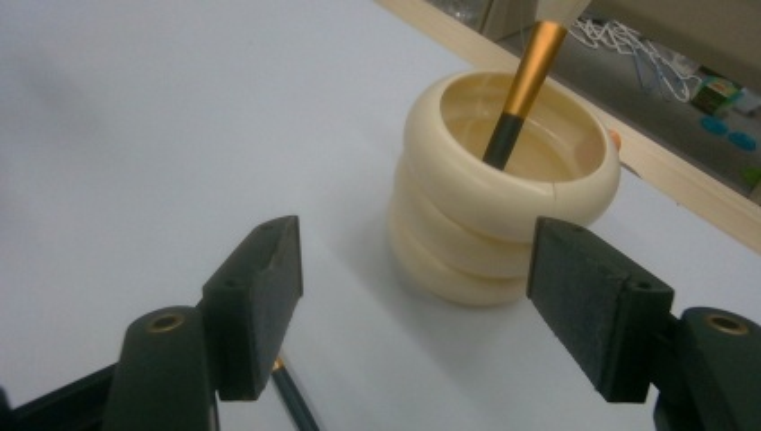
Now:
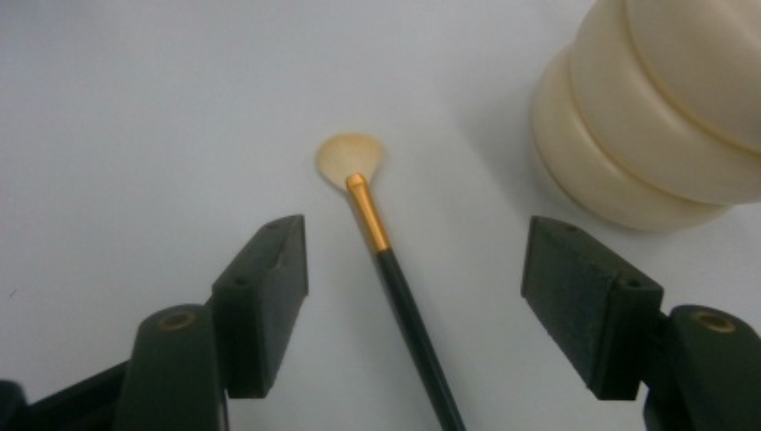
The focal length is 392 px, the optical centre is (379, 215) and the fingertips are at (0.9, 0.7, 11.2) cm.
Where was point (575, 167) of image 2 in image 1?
[420, 268]
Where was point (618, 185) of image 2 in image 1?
[451, 277]
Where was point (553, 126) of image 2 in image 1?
[400, 243]
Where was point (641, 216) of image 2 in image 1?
[478, 295]
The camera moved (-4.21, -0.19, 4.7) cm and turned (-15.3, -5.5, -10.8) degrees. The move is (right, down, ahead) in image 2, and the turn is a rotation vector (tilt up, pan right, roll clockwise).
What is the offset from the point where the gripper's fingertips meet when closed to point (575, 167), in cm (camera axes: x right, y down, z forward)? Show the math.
Match in image 1: (420, 268)
Lens distortion: small
With the camera's turn undone = (420, 268) rotated by (15.3, 5.5, 10.8) degrees = (457, 174)
Disparity in x = 457 - 575 = -118 px
Pixels from centre = 457 - 379 = 78 px
Depth = (focal length · move right - pixels from centre · move ahead) / disparity = (392 · (-4.21) - 78 · 4.7) / (-118) = (-1650.32 - 366.6) / (-118) = -2016.92 / (-118) = 17.1 cm
Right of the camera = (x - centre x) · depth / focal length = (575 - 379) · 17.1 / 392 = 8.6 cm
Down from the camera = (y - centre y) · depth / focal length = (167 - 215) · 17.1 / 392 = -2.1 cm
Offset = (right, down, depth) - fingertips = (8.6, -2.1, 17.1) - (0.9, 0.7, 11.2) = (7.7, -2.8, 5.9) cm
Would the fingertips close on that exact spot? no
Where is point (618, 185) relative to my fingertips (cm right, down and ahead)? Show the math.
Match in image 1: (451, 277)
Lens distortion: small
With the camera's turn undone = (451, 277) rotated by (15.3, 5.5, 10.8) degrees = (486, 189)
Disparity in x = 486 - 618 = -132 px
Pixels from centre = 486 - 379 = 107 px
Depth = (focal length · move right - pixels from centre · move ahead) / disparity = (392 · (-4.21) - 107 · 4.7) / (-132) = (-1650.32 - 502.9) / (-132) = -2153.22 / (-132) = 16.3 cm
Right of the camera = (x - centre x) · depth / focal length = (618 - 379) · 16.3 / 392 = 9.9 cm
Down from the camera = (y - centre y) · depth / focal length = (185 - 215) · 16.3 / 392 = -1.2 cm
Offset = (right, down, depth) - fingertips = (9.9, -1.2, 16.3) - (0.9, 0.7, 11.2) = (9.0, -1.9, 5.1) cm
Would the fingertips close on that exact spot? no
